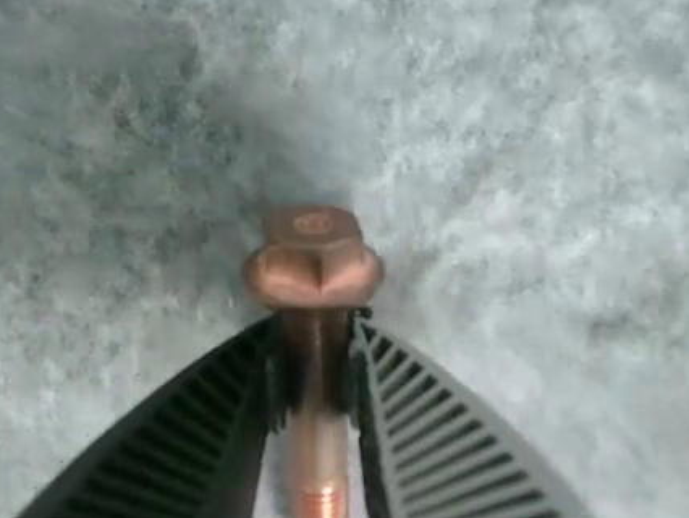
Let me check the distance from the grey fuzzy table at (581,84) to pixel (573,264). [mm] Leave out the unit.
31
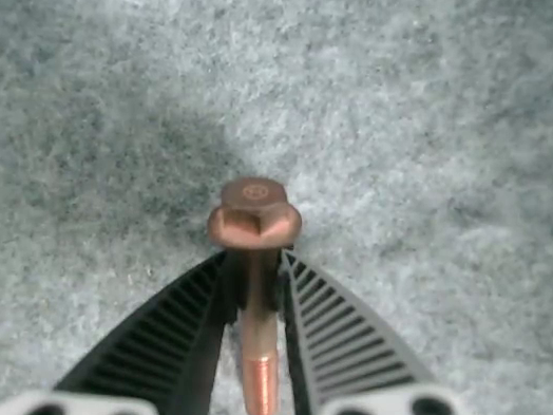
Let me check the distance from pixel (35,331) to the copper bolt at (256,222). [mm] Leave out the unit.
87
